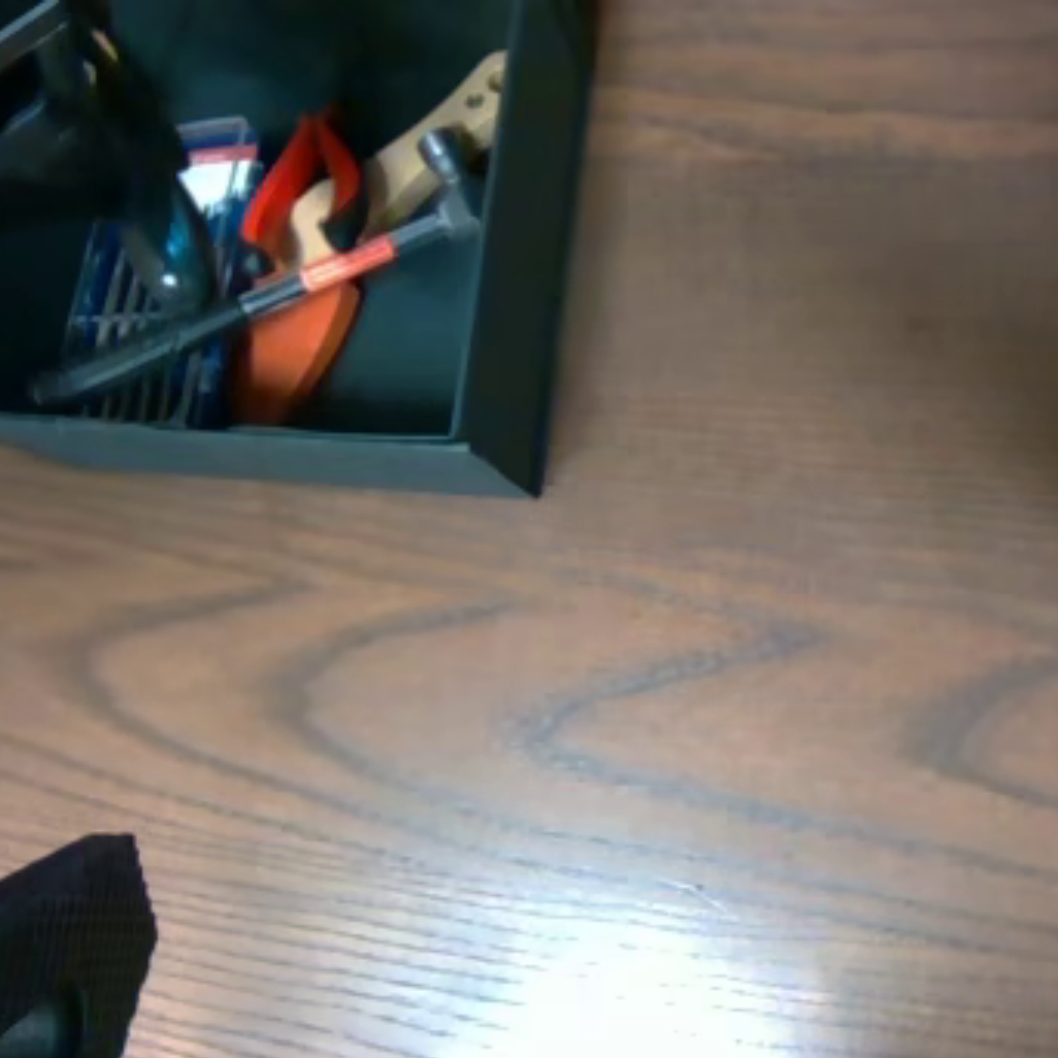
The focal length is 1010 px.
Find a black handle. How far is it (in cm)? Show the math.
Position in the image: (143, 354)
Endpoints: (36, 396), (246, 313)
Size in the image = √((246 - 36)² + (396 - 313)²) = 226 px
Actual size ≈ 7.8 cm
Distance from the camera = focal length · actual size / size in the image = 1010 · 7.8 / 226 = 34.9 cm
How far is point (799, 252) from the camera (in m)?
0.370
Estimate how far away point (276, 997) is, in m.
0.357
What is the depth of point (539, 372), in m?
0.365
